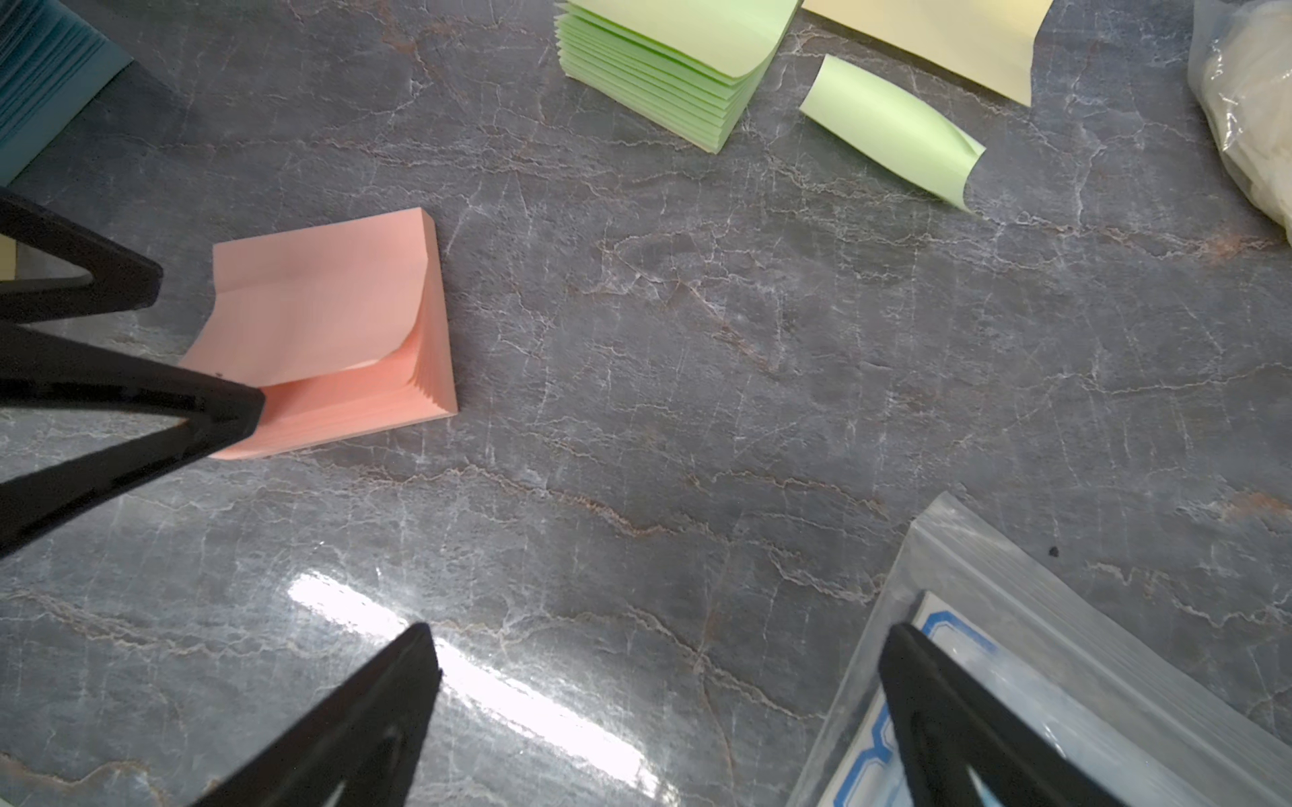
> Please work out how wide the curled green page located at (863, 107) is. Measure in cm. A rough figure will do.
Around 3 cm across.
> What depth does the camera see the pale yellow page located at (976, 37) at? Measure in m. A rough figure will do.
I'd say 0.21 m.
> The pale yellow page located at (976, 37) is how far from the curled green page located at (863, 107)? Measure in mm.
About 69 mm.
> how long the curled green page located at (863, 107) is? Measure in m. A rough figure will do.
About 0.08 m, I think.
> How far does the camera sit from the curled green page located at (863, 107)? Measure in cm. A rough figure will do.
About 20 cm.
